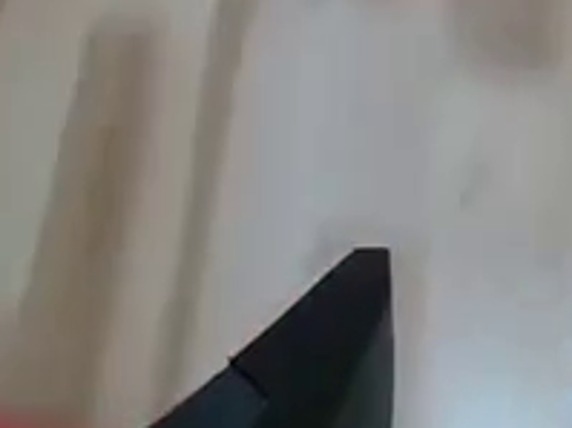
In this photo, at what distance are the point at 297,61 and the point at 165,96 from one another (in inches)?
1.95

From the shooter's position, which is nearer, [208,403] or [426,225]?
[208,403]

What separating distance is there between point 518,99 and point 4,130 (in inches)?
7.24

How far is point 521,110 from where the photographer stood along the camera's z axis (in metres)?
0.344

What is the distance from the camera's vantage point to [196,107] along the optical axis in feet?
1.085

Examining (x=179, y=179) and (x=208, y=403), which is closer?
(x=208, y=403)

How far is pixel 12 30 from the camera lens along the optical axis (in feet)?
1.097

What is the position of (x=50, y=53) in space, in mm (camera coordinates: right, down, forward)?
(-81, -57, 332)

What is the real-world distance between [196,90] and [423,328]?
4.52 inches

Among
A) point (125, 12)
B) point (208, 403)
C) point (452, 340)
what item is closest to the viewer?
point (208, 403)

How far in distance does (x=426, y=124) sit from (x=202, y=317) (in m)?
0.107

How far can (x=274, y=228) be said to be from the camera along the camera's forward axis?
1.042 feet

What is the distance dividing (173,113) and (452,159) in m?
0.100

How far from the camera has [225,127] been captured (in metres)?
0.329

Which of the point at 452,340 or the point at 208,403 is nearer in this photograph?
the point at 208,403

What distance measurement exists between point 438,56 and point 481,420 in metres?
0.136

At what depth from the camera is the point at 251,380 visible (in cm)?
7.5

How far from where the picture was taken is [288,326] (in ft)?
0.277

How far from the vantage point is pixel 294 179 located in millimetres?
324

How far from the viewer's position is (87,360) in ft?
0.973

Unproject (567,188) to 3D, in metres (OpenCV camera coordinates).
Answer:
(0.104, -0.010, 0.334)

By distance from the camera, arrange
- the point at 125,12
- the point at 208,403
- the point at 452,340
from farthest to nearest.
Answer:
1. the point at 125,12
2. the point at 452,340
3. the point at 208,403

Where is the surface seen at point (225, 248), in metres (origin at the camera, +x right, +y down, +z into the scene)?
(-0.019, 0.011, 0.314)
